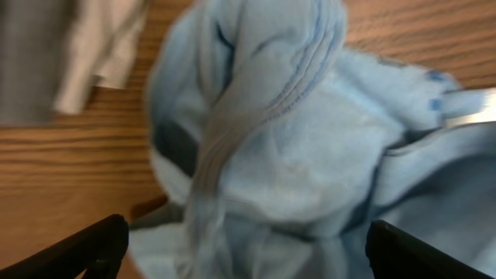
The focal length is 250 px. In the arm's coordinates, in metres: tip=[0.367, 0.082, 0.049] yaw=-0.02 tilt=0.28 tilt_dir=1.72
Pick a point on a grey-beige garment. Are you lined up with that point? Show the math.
Grey-beige garment: pixel (35, 19)
Where the gripper would land: (249, 198)
Error right in the picture: about -0.088 m
Error up in the picture: about 0.079 m
Picture right, in the arm's axes = (cos(yaw), sin(yaw)) = (cos(-0.02), sin(-0.02)) = (1.000, -0.020)
Picture up, in the arm's axes = (-sin(yaw), cos(yaw)) = (0.020, 1.000)
Move = error right * picture right + error up * picture up = -0.088 * (1.000, -0.020) + 0.079 * (0.020, 1.000) = (-0.086, 0.081) m
Target = tip + move = (0.367, 0.082) + (-0.086, 0.081) = (0.281, 0.163) m
Length of the move = sqrt((-0.086)^2 + 0.081^2) = 0.118 m
Lined up (within 0.02 m)? 0.118 >= 0.02, so no
